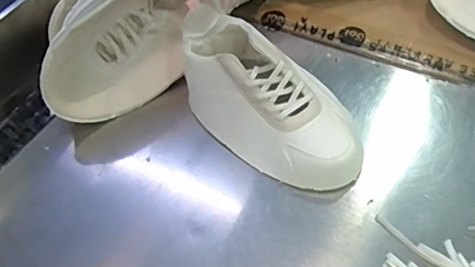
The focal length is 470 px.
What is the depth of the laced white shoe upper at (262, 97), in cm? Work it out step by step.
Edges: (183, 36), (357, 178)
Physical size ≈ 24.8 cm
Size in the image = √((357 - 183)² + (178 - 36)²) = 225 px
Depth = focal length × physical size / size in the image = 470 × 24.8 / 225 = 51.8 cm
